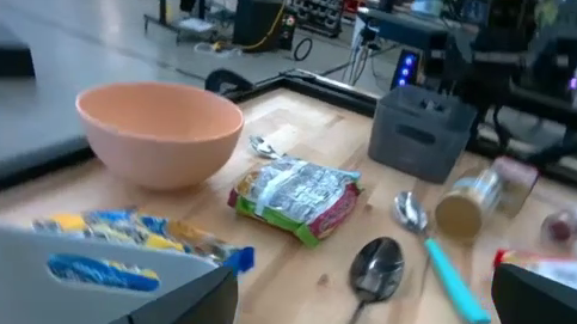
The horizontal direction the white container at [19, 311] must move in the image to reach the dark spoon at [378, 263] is right.
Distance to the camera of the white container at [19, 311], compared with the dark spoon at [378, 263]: closer.
